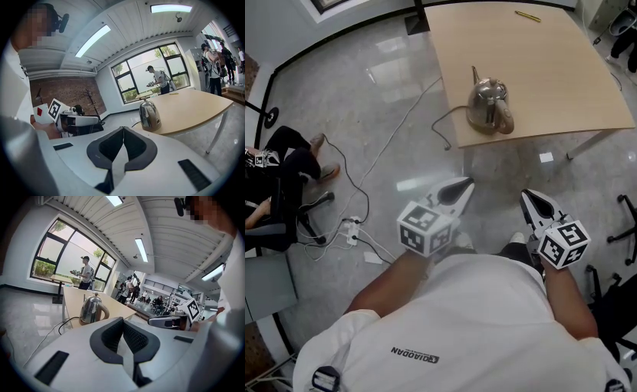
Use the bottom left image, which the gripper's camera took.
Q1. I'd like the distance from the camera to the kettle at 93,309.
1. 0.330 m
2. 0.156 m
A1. 1

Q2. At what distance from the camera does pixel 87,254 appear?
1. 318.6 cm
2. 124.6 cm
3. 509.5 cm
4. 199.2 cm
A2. 4

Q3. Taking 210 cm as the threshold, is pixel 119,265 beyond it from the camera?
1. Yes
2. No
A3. 1

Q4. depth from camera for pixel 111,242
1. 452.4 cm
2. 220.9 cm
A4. 2

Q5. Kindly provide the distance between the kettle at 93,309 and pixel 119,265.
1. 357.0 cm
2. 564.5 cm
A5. 1

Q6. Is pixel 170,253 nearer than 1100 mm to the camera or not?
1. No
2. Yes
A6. 1

